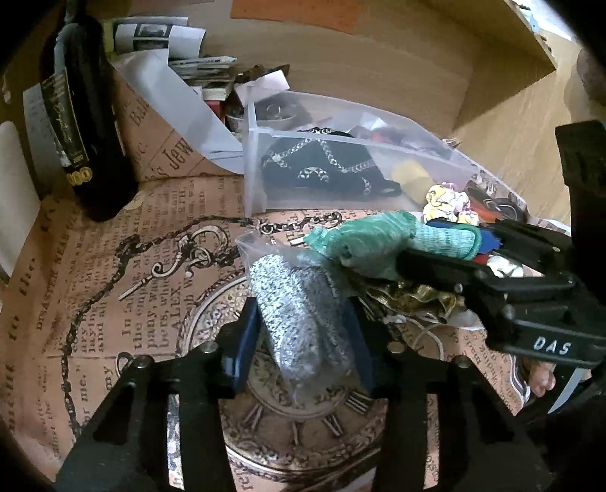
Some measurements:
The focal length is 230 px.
which of the white bag at column 178, row 102 and the printed paper mat at column 114, row 303 does the camera see from farther away
The white bag.
Tell me the distance from the camera to the surface at column 230, row 52. Roughly is fine.
0.26 m.
How far is the surface at column 316, row 66 from me, looking through this camera? Roughly is fine.
0.31 m.
